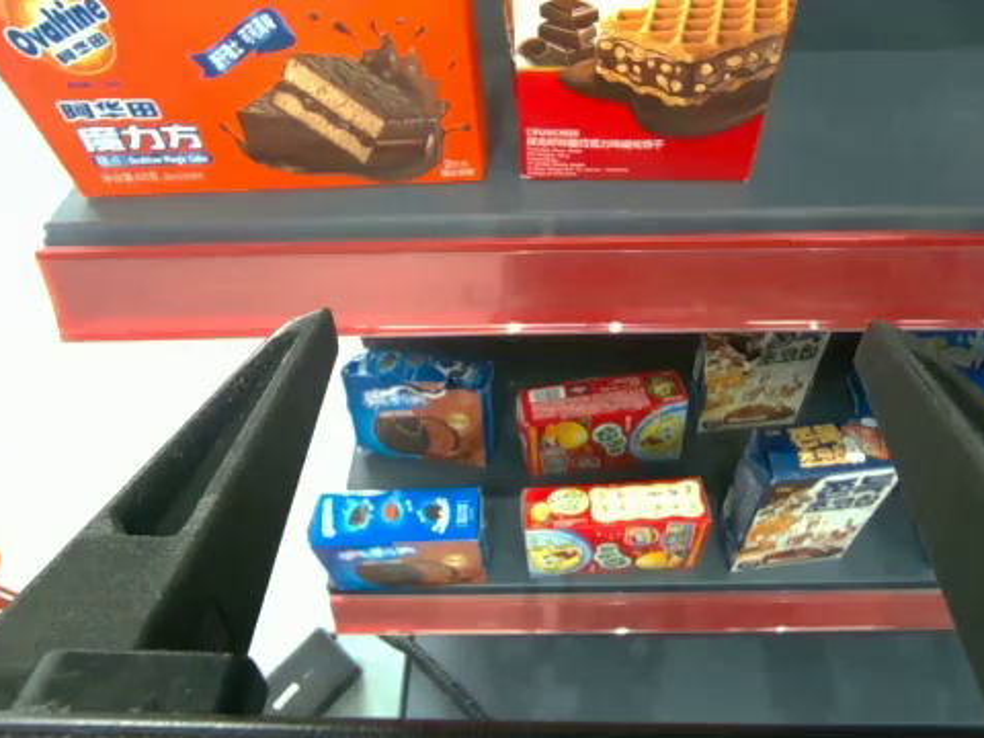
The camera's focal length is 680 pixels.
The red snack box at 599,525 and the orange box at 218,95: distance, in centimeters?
39.4 cm

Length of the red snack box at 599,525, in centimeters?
It comes to about 14.3 cm.

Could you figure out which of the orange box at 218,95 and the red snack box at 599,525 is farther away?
The red snack box is deeper.

